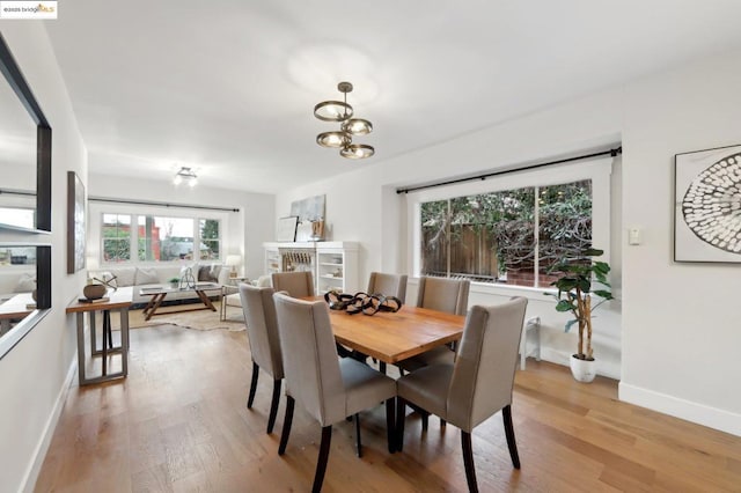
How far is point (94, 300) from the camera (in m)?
2.877
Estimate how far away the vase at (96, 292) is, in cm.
287.7
